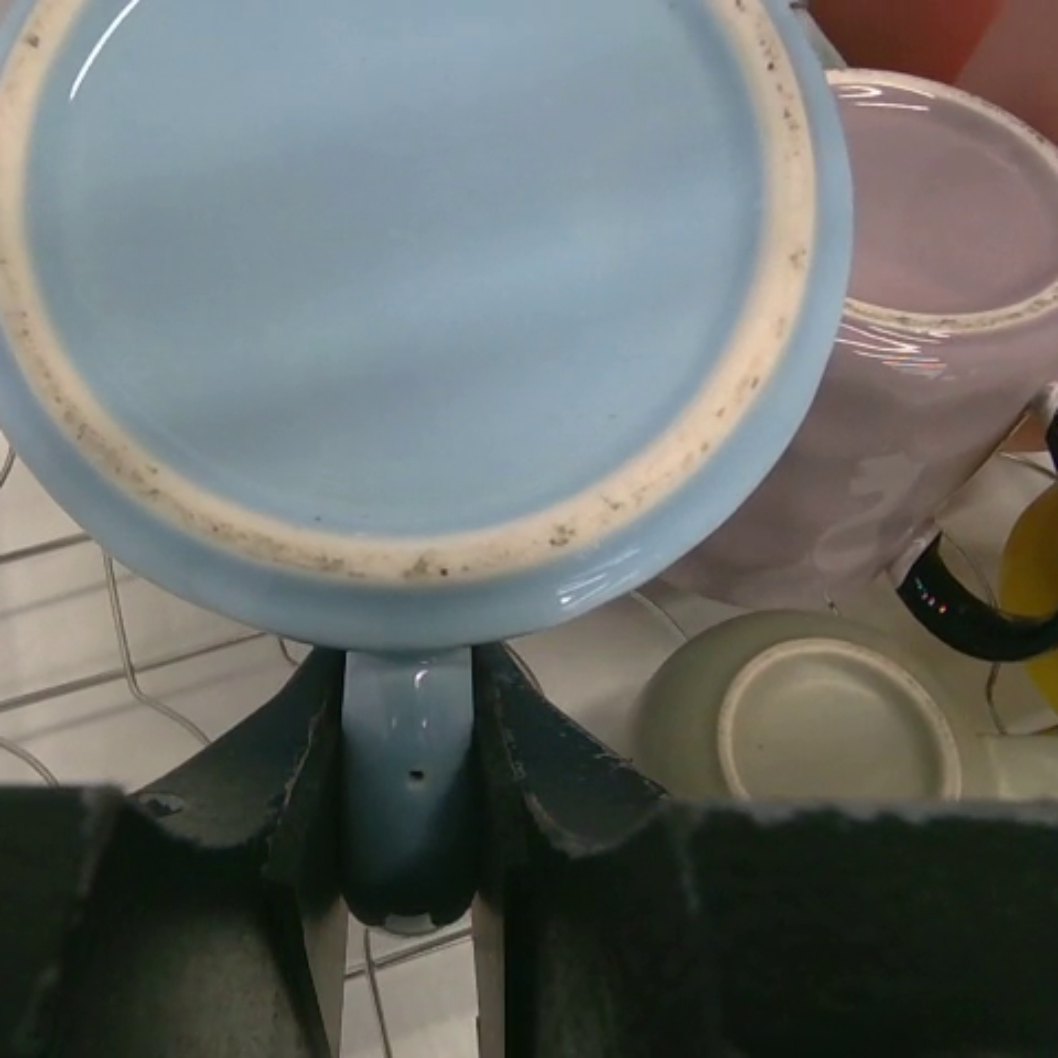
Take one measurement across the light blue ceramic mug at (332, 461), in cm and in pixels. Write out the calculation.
Actual size ~ 7.7 cm
Edge pixels: (25, 461), (772, 461)
Apparent size = 772 - 25 = 747 px
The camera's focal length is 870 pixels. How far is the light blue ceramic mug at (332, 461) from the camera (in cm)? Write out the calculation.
Depth = focal length * actual size / apparent size = 870 * 7.7 / 747 = 9.0 cm
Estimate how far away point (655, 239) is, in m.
0.092
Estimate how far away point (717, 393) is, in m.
0.086
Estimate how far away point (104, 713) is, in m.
0.252
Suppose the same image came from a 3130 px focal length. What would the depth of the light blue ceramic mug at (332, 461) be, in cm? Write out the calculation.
Depth = focal length * actual size / apparent size = 3130 * 7.7 / 747 = 32.3 cm
